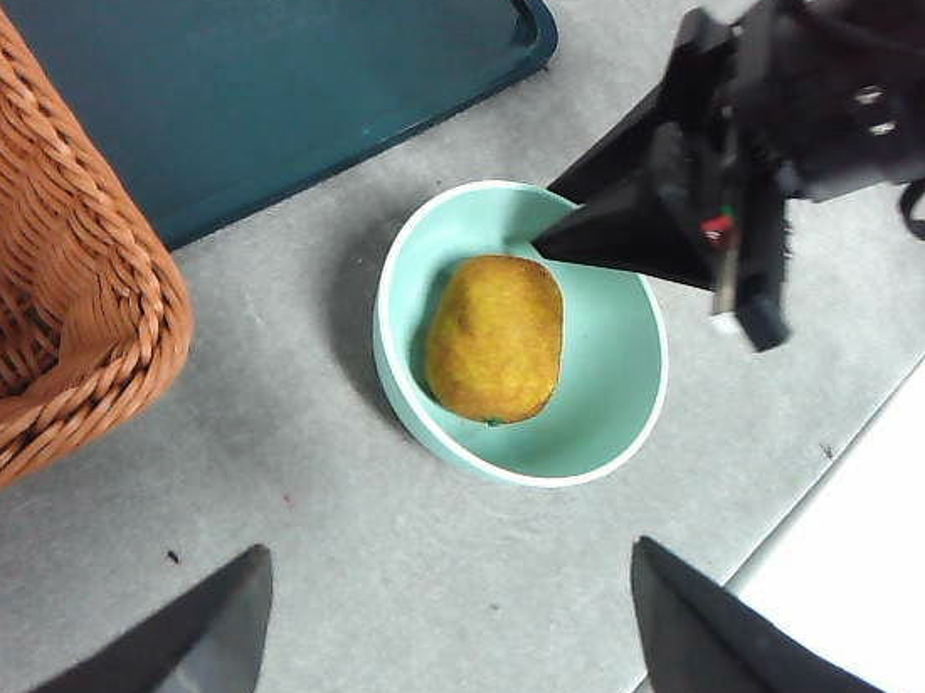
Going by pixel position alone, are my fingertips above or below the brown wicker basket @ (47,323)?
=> In the shot, the fingertips are below the brown wicker basket @ (47,323).
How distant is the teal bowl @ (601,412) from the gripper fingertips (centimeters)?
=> About 19.7 centimeters straight-line.
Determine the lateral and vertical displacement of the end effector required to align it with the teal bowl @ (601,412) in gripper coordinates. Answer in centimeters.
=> The gripper should go 5.9 centimeters right and 5.1 centimeters down.
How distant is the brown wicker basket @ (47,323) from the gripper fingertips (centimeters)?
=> About 19.9 centimeters straight-line.
